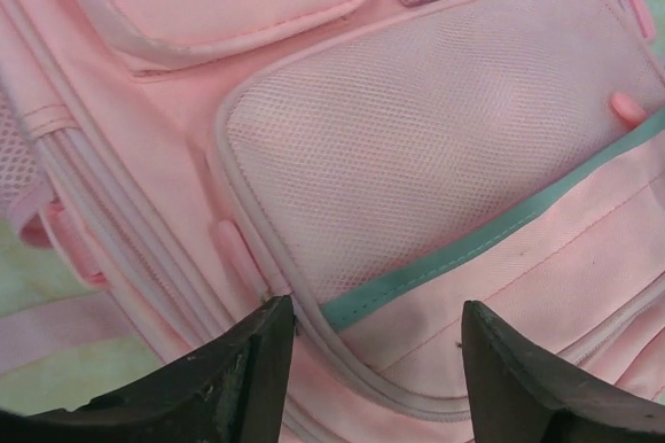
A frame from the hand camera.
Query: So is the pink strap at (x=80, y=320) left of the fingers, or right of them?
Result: Left
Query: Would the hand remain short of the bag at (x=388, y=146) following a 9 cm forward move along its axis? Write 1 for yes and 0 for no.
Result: 0
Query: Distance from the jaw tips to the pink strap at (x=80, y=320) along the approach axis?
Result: 4.5 cm
